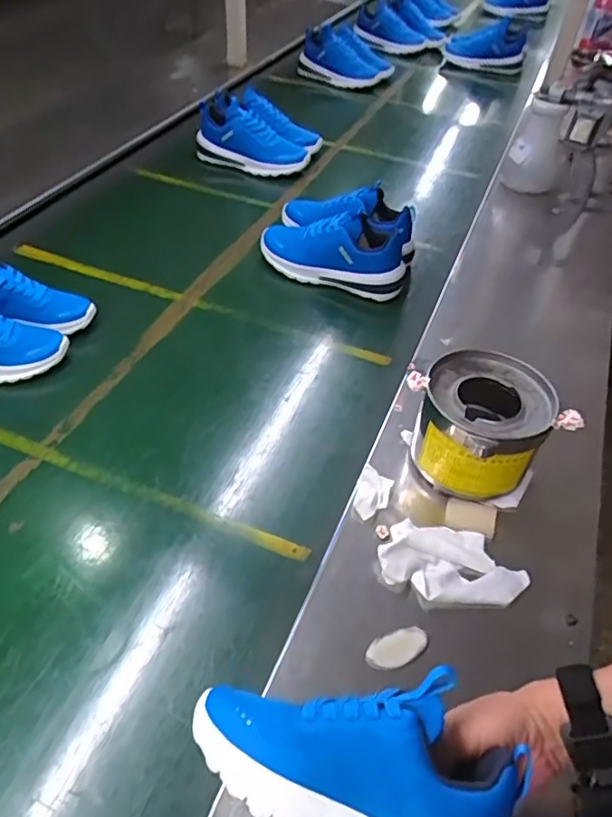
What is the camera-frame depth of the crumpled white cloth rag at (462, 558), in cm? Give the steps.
Edge pixels: (376, 553), (530, 583)
Actual span parallel to the image plane ≈ 16.2 cm
Apparent span = √((530 - 376)² + (583 - 553)²) = 157 px
Focal length ≈ 570 px
Distance = focal length × actual span / apparent span = 570 × 16.2 / 157 = 58.8 cm
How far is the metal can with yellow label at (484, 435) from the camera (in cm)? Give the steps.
Edge pixels: (484, 350), (484, 501)
Actual span parallel to the image plane ≈ 17.6 cm
Apparent span = 501 - 350 = 151 px
Distance = focal length × actual span / apparent span = 570 × 17.6 / 151 = 66.4 cm
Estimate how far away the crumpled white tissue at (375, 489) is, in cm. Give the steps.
Edge pixels: (378, 473), (361, 521)
Actual span parallel to the image plane ≈ 5.8 cm
Apparent span = √((378 - 361)² + (521 - 473)²) = 51 px
Distance = focal length × actual span / apparent span = 570 × 5.8 / 51 = 64.8 cm
